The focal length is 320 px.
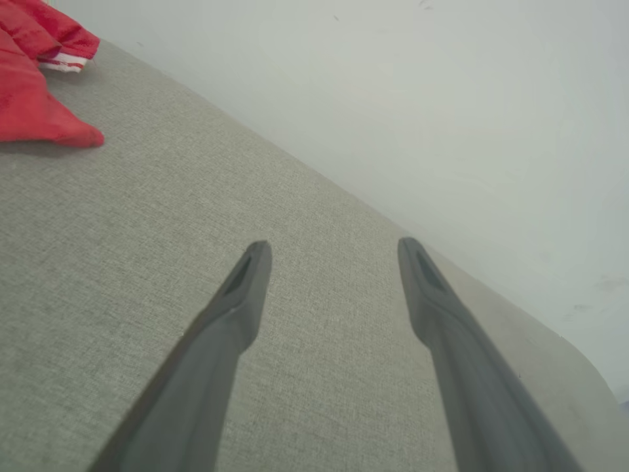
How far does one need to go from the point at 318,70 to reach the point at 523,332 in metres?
0.54

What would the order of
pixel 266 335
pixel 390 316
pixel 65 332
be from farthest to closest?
pixel 390 316, pixel 266 335, pixel 65 332

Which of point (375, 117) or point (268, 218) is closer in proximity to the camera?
point (268, 218)

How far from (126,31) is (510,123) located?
0.70 m

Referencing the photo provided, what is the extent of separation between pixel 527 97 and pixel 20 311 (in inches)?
26.42

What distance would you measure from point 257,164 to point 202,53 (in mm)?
333

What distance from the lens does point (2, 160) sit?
220 millimetres

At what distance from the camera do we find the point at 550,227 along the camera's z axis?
63.2 centimetres

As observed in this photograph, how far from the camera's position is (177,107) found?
372mm

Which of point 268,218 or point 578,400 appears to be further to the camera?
point 578,400

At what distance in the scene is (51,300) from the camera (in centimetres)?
18.6

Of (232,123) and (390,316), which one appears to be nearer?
(390,316)

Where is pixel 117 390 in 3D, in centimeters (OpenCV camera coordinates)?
(-10.2, 8.0, 17.6)

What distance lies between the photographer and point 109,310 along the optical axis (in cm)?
19.7

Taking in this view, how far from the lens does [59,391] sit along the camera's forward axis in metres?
0.17

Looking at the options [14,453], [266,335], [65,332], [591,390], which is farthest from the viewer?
[591,390]

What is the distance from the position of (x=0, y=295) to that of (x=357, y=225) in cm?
31.5

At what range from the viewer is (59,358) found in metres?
0.17

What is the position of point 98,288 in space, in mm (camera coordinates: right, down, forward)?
(-127, 31, 201)

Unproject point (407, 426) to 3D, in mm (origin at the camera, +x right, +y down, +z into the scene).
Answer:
(72, 148, 245)

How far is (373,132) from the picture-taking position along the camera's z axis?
0.59 metres

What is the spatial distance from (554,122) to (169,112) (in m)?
0.61

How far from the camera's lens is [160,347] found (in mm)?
197
